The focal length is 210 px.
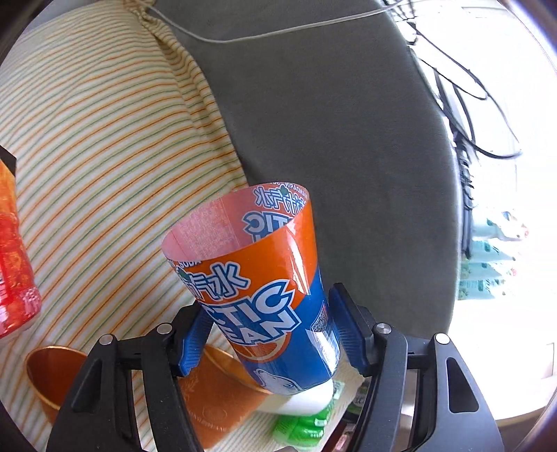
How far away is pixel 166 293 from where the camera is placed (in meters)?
0.156

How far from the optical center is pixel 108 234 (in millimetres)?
125

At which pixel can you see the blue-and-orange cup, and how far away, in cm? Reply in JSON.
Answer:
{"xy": [258, 288], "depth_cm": 7.2}

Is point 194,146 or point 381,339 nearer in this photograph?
point 381,339

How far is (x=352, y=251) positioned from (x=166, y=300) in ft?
0.718

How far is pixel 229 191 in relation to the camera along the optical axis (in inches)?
8.26

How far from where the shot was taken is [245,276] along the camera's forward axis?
0.070 metres

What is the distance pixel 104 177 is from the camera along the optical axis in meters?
0.122

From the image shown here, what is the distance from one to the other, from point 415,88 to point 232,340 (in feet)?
0.698

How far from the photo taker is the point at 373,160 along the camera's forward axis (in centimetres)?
17.5

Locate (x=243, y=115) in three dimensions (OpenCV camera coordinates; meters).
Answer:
(-0.034, -0.125, 0.206)

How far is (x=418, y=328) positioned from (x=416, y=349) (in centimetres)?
32.8

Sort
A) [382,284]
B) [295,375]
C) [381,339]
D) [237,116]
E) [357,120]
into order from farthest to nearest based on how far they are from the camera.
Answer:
[382,284] > [237,116] > [357,120] > [295,375] > [381,339]

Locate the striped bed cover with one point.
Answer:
(91,146)

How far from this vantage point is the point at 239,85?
0.184 meters

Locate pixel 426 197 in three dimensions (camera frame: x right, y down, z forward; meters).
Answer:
(0.146, -0.032, 0.167)

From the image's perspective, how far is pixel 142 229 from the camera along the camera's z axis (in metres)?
0.146

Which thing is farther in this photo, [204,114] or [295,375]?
[204,114]

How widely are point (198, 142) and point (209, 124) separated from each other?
0.085ft
